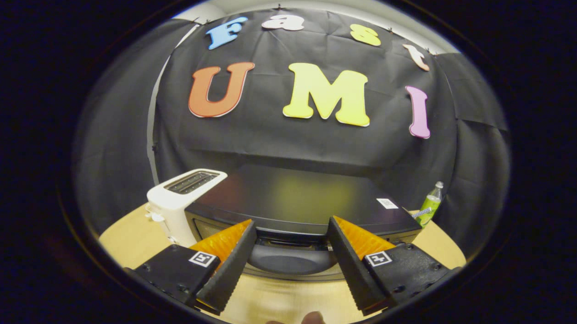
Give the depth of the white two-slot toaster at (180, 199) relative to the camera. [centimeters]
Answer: 20.1 centimeters.
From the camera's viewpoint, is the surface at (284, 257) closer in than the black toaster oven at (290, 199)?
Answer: Yes.
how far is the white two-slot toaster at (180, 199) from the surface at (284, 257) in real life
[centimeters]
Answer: 20.6 centimeters.
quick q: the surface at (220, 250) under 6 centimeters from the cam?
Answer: No.
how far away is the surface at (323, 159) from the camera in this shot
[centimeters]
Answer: 51.1 centimeters.
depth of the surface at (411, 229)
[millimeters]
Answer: 121 millimeters.
